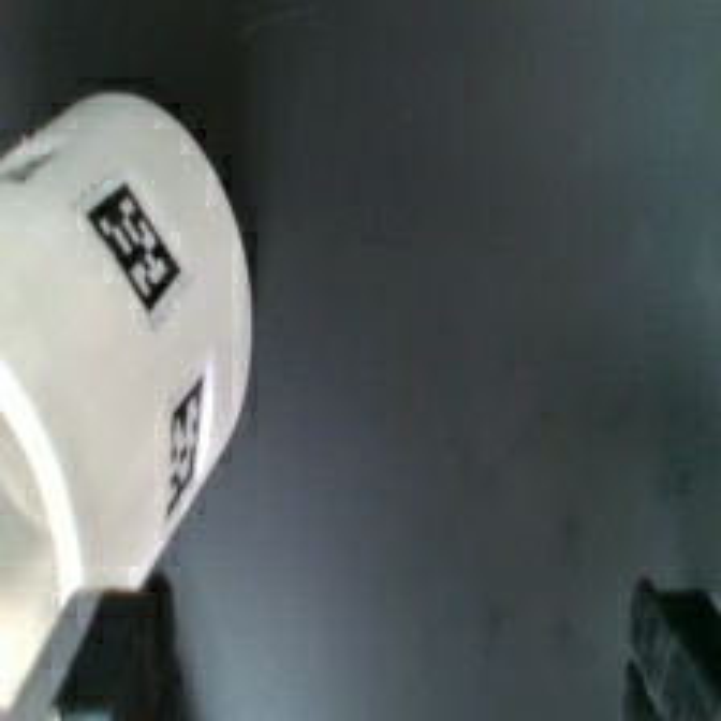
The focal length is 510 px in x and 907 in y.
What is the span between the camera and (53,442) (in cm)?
9.7

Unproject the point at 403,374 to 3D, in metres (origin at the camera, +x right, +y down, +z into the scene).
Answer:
(0.015, 0.004, 0.201)

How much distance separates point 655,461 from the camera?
0.210 metres

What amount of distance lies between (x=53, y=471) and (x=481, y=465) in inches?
6.12

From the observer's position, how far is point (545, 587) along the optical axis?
0.219 meters

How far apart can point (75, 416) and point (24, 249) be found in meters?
0.025

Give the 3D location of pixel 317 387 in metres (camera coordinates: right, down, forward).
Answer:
(-0.019, 0.007, 0.201)

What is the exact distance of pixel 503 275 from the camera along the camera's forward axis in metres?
0.195

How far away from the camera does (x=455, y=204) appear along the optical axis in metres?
0.190

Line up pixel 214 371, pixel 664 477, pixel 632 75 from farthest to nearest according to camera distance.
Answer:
pixel 664 477, pixel 632 75, pixel 214 371

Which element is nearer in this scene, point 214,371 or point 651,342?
point 214,371

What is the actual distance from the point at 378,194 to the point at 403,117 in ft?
0.059

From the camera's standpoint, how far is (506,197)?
0.623 ft

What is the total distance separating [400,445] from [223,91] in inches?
3.98

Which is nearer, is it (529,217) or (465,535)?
(529,217)

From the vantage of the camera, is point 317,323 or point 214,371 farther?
point 317,323

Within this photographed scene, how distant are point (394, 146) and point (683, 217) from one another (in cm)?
11.1

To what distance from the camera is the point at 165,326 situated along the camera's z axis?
137 mm

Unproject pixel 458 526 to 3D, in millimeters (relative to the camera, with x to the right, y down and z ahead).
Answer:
(39, 40, 213)

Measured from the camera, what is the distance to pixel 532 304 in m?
0.197

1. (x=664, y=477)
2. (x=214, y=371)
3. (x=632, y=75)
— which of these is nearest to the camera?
(x=214, y=371)

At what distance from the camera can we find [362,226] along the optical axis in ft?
0.626

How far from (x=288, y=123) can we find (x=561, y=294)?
0.110 meters
